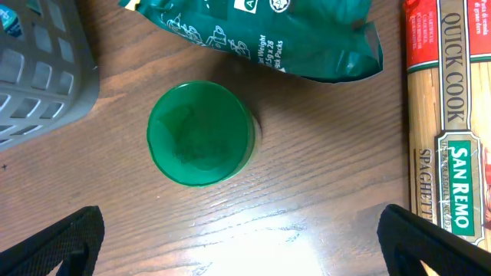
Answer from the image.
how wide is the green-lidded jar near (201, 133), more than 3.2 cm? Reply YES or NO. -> YES
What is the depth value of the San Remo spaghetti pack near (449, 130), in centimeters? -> 17.7 cm
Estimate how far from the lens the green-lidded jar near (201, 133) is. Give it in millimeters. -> 150 mm
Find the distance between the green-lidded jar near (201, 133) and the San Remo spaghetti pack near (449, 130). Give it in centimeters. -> 17.5 cm
